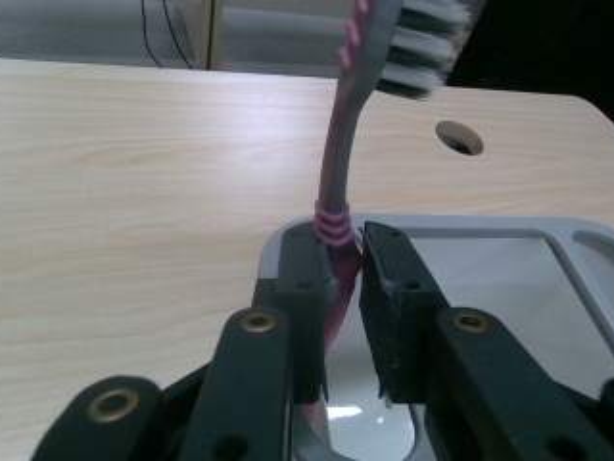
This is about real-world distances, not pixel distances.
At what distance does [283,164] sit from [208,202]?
0.07m

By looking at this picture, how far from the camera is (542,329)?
0.19m

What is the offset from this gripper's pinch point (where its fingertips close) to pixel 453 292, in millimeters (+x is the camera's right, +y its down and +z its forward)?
(58, 20, 74)

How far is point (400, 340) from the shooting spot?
7.9cm

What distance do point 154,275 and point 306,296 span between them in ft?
0.57

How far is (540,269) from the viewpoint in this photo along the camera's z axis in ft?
0.57

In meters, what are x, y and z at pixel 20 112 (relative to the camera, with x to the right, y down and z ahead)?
(-0.196, -0.081, 0.279)

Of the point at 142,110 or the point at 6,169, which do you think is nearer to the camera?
the point at 6,169

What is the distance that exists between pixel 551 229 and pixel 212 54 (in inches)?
59.94

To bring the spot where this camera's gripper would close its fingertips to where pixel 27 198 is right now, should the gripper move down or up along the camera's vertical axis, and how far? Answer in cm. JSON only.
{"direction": "up", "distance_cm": 2.6}

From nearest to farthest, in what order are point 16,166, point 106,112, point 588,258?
point 588,258, point 16,166, point 106,112

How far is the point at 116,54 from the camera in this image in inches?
55.01

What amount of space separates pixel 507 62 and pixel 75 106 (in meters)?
1.40

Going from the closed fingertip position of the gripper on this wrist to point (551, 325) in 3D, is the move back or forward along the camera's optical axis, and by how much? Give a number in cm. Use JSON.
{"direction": "forward", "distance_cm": 7.5}

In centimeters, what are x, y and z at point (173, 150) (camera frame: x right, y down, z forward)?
(-9.4, -5.6, 29.2)

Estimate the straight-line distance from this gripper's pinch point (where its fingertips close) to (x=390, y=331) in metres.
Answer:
0.04

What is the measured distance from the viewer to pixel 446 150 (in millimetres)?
377

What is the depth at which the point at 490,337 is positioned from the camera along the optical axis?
66 millimetres

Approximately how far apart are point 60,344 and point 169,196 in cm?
10.8

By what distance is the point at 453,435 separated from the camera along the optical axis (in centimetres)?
6.9

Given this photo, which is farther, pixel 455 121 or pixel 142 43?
pixel 142 43

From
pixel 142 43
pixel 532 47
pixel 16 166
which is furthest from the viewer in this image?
pixel 142 43

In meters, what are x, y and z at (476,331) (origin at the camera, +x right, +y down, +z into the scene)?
(0.028, 0.017, 0.068)

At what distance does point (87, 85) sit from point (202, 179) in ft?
0.41

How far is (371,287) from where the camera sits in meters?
0.09

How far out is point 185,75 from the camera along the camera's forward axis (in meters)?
0.35

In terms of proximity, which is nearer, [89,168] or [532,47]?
[89,168]
